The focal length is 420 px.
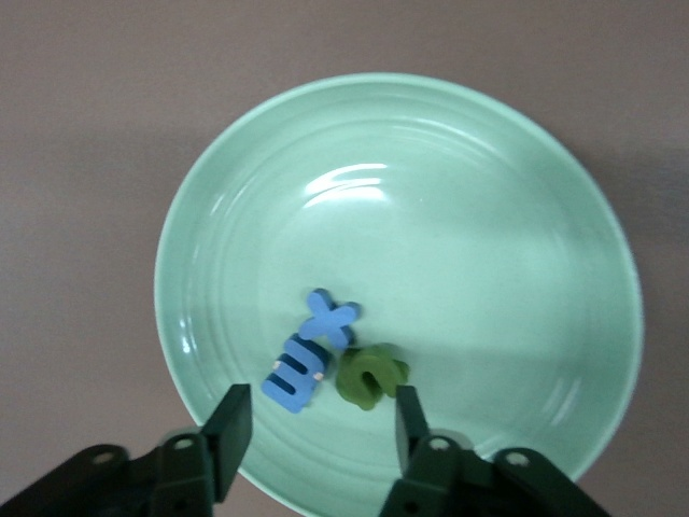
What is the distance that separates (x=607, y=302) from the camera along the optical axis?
5.94 inches

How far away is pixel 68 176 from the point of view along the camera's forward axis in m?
0.223

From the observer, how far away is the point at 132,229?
0.220 metres

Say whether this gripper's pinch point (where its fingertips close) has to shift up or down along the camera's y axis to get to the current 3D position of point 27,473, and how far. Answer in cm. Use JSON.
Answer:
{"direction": "down", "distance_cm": 8.1}

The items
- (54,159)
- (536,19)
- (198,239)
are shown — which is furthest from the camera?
(54,159)

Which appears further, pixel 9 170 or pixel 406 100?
pixel 9 170

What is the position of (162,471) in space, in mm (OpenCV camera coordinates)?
(-45, 51, 101)

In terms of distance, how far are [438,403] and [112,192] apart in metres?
0.196

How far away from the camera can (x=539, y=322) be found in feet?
0.559

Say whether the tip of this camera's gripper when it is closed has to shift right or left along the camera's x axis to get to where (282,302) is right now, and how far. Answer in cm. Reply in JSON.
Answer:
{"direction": "left", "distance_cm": 2.1}

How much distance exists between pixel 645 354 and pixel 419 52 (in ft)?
0.507

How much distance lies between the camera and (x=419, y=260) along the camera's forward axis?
0.180m

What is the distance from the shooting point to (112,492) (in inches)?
4.00

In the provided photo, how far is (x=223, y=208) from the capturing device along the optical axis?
188 mm

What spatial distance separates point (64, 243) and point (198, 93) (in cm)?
12.0

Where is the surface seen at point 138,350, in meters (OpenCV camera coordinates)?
(-0.119, 0.050, 0.236)

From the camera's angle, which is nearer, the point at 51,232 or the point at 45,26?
the point at 45,26

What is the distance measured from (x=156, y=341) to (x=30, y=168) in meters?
0.118

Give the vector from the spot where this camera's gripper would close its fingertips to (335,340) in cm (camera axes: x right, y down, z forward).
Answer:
(0.4, -2.6, 2.8)

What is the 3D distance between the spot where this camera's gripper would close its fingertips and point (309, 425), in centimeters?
5.0

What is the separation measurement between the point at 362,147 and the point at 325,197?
1.08 inches

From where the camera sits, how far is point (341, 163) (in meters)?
0.177

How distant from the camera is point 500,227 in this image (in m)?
0.167

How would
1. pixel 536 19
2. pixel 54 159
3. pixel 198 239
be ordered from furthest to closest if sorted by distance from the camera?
1. pixel 54 159
2. pixel 198 239
3. pixel 536 19

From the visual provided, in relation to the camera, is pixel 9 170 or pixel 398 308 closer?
pixel 398 308

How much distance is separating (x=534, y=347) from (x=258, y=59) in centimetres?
17.2

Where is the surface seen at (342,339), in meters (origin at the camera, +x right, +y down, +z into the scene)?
(-0.002, 0.035, 0.191)
